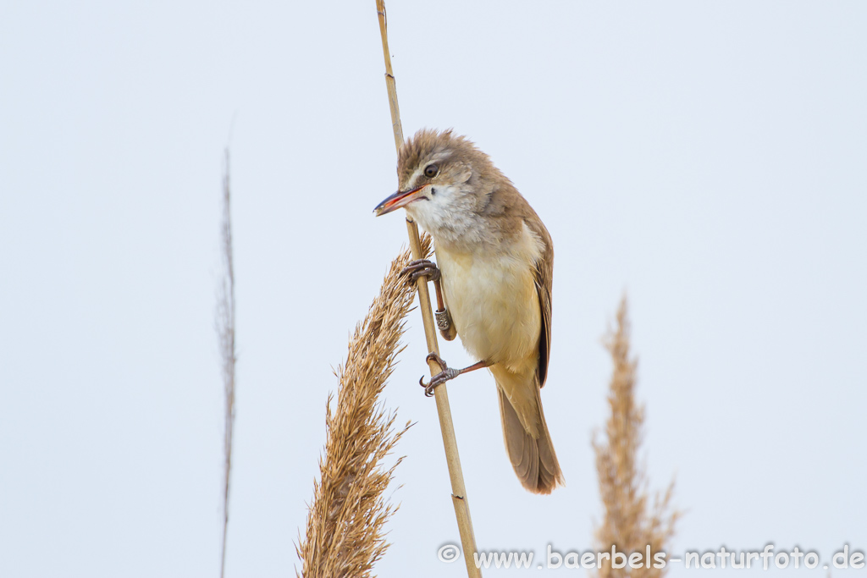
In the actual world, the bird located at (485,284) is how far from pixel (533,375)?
8.9 centimeters
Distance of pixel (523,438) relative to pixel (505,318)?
10.0 centimeters
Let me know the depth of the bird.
39.3 centimeters
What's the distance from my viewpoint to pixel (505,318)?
40.5 centimeters
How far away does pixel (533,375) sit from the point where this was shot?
46.4 centimeters
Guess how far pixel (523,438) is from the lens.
47.9 centimeters
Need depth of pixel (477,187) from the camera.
39.6 centimeters
